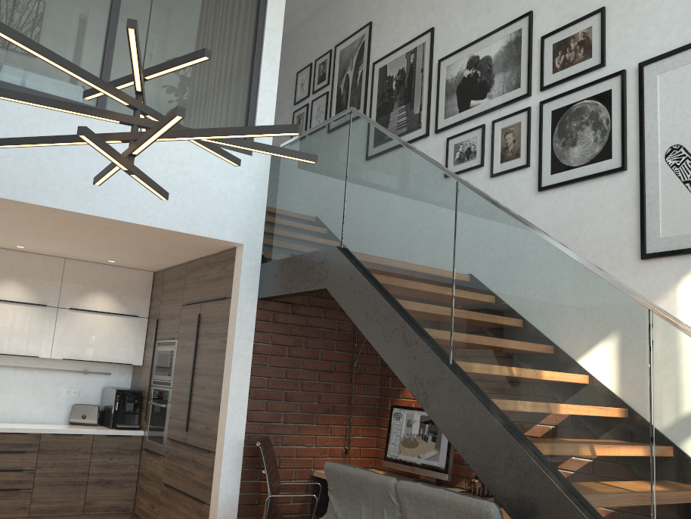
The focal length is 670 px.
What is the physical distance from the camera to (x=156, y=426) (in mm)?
6996

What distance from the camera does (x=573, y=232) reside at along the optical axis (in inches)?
167

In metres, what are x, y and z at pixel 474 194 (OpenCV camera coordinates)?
(0.64, -0.32, 3.36)

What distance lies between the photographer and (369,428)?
217 inches

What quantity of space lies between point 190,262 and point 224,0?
2.22m

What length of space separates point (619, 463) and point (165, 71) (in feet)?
6.85

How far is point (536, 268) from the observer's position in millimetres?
2954

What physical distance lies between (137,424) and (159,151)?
114 inches

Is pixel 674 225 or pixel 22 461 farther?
pixel 22 461

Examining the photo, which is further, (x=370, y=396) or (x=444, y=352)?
(x=370, y=396)

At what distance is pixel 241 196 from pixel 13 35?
3451 mm

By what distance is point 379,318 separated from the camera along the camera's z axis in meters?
3.76

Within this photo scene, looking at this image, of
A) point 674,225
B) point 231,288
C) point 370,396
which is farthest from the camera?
point 370,396

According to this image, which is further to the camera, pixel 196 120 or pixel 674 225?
pixel 196 120

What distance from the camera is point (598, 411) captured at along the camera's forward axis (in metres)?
2.59

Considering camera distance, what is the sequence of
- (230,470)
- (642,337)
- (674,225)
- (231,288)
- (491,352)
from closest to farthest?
(642,337), (491,352), (674,225), (230,470), (231,288)

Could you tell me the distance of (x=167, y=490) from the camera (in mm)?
5544

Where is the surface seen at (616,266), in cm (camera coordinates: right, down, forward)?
(158, 4, 395)

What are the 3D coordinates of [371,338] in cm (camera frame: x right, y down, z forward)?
(15, 45, 380)

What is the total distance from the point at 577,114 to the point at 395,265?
1646 millimetres

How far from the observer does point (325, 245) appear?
176 inches

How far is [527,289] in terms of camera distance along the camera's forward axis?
2.98 m

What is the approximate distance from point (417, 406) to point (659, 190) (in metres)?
2.40
